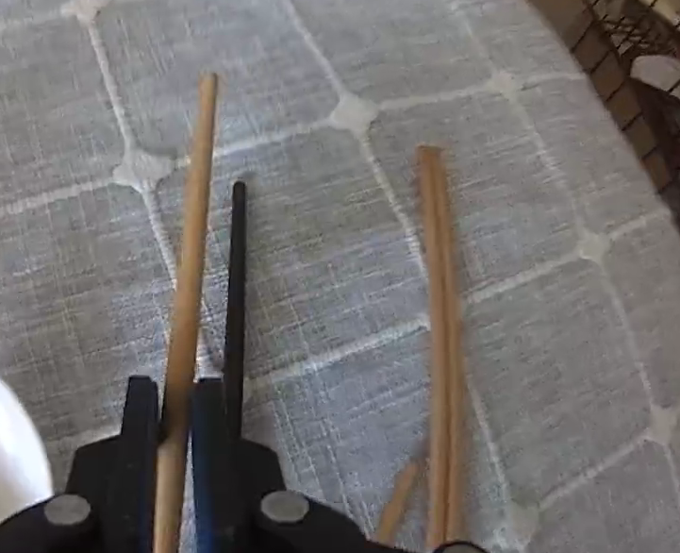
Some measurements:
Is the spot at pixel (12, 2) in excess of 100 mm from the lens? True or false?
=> true
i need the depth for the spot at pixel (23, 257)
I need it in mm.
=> 142 mm
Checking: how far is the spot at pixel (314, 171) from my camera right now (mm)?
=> 177 mm
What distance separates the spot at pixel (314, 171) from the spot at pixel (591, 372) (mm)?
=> 116 mm
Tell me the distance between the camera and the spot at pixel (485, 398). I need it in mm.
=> 170 mm
